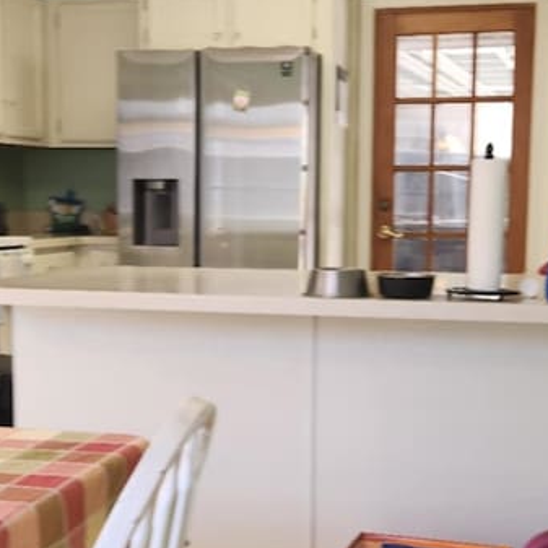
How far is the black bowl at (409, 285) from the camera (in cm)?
253.3
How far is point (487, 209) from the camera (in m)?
2.58
